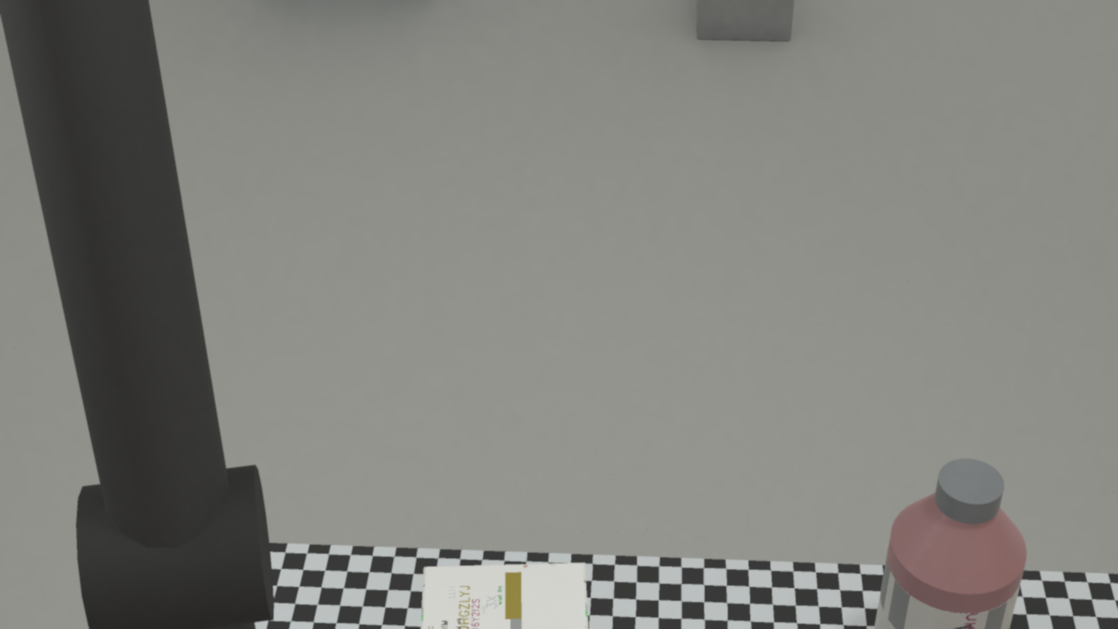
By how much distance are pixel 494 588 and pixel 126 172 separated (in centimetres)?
20.4

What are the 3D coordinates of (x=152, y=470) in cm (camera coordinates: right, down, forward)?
(-15.5, 6.0, 62.9)

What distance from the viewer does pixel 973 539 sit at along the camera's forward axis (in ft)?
2.50

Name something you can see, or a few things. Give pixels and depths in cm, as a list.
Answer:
- bottle (953, 556): 76.4 cm

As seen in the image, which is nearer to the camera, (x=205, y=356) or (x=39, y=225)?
(x=205, y=356)

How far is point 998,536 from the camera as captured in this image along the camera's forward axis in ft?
2.52

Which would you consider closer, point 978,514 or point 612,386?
point 978,514

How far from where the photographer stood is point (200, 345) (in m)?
0.63

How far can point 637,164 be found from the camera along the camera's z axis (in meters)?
2.40

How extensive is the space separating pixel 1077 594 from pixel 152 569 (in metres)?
0.50

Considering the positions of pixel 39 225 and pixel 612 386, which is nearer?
pixel 612 386

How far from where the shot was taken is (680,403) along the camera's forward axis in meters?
2.00

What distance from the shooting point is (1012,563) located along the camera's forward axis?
771 millimetres

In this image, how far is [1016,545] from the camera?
77.7 cm

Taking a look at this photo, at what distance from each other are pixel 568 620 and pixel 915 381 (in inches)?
58.29

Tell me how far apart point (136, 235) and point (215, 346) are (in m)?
1.53

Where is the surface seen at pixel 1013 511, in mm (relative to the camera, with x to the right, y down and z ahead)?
(511, 221, 1852)

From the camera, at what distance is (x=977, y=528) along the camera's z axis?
762 millimetres
